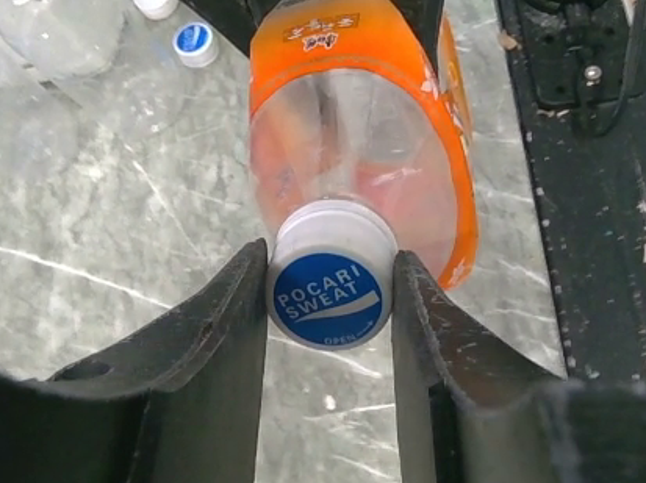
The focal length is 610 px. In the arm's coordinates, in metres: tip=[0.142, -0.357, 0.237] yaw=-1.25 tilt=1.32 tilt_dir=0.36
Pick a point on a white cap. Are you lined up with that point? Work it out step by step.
White cap: at (337, 249)
Spot straight below the gripper: (336, 264)
Error right in the picture ≈ 0.003 m
Error up in the picture ≈ -0.002 m
Picture right, in the arm's axes = (cos(yaw), sin(yaw)) = (cos(-1.25), sin(-1.25)) = (0.315, -0.949)
Picture up, in the arm's axes = (-sin(yaw), cos(yaw)) = (0.949, 0.315)
Move = error right · picture right + error up · picture up = 0.003 · (0.315, -0.949) + (-0.002) · (0.949, 0.315) = (-0.001, -0.003) m
New position = tip + move = (0.142, -0.357) + (-0.001, -0.003) = (0.141, -0.360) m
Distance to move = √((-0.001)² + (-0.003)²) = 0.003 m
Lined up (within 0.02 m)? 0.003 < 0.02, so yes
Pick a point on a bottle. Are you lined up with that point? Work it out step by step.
Bottle: at (360, 168)
Spot straight below the gripper: (336, 264)
Error right in the picture ≈ 0.004 m
Error up in the picture ≈ 0.031 m
Picture right, in the arm's axes = (cos(yaw), sin(yaw)) = (cos(-1.25), sin(-1.25)) = (0.315, -0.949)
Picture up, in the arm's axes = (-sin(yaw), cos(yaw)) = (0.949, 0.315)
Move = error right · picture right + error up · picture up = 0.004 · (0.315, -0.949) + 0.031 · (0.949, 0.315) = (0.031, 0.006) m
New position = tip + move = (0.142, -0.357) + (0.031, 0.006) = (0.173, -0.351) m
Distance to move = √(0.031² + 0.006²) = 0.032 m
Lined up (within 0.02 m)? 0.032 ≥ 0.02, so no
